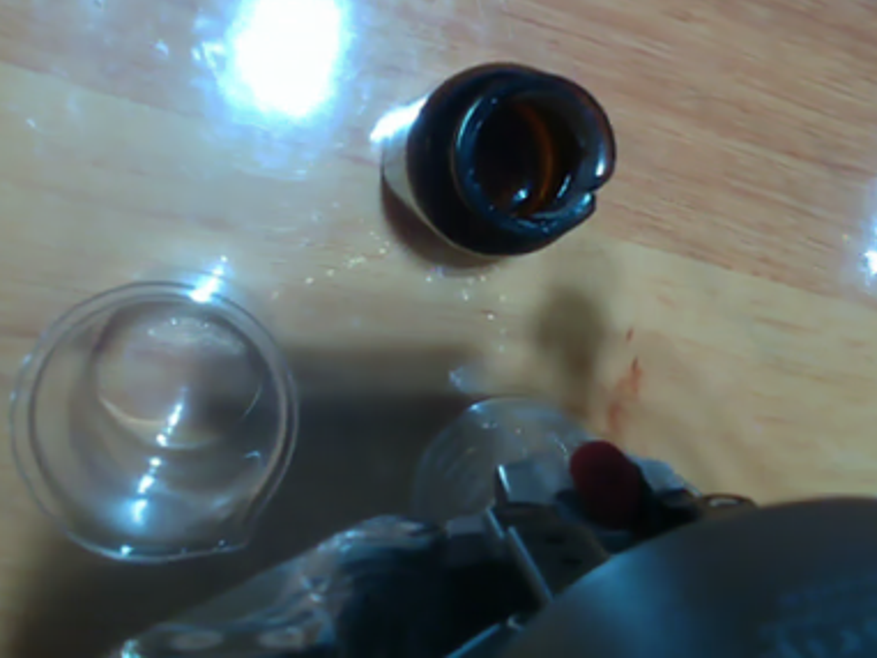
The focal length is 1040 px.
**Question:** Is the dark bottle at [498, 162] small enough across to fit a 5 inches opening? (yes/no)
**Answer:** yes

